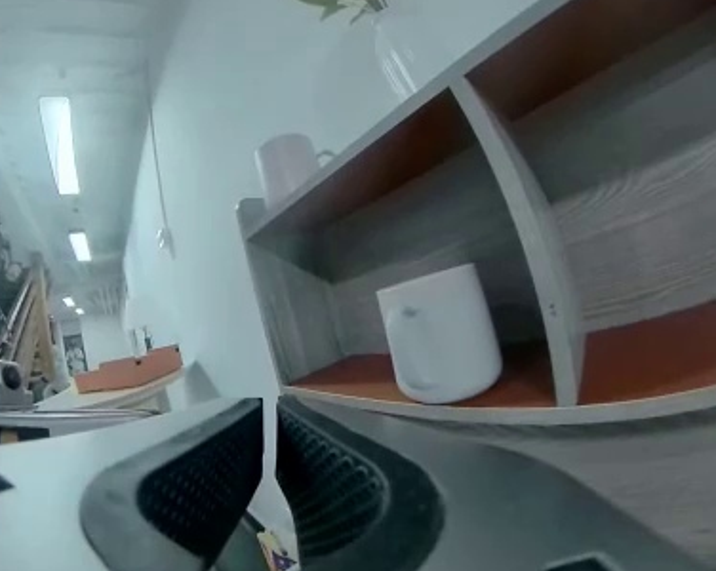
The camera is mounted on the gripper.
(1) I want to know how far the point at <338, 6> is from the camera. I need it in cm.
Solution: Approx. 21.6 centimeters.
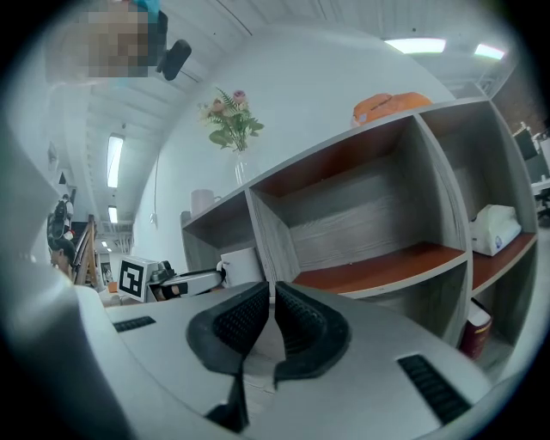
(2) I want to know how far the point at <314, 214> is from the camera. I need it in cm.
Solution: Approx. 30.6 centimeters.
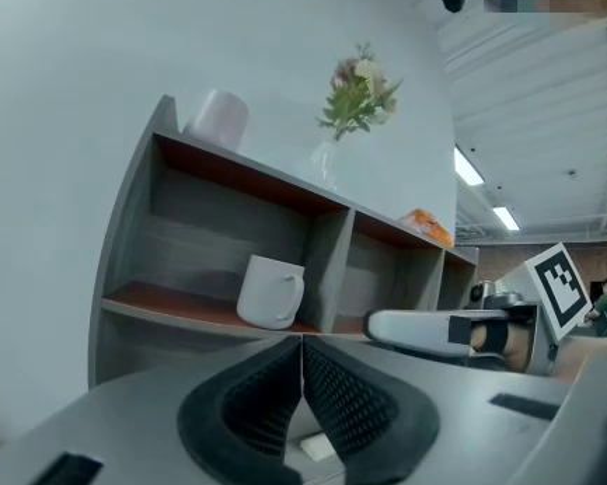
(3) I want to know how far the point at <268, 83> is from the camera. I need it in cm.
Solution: Approx. 40.9 centimeters.
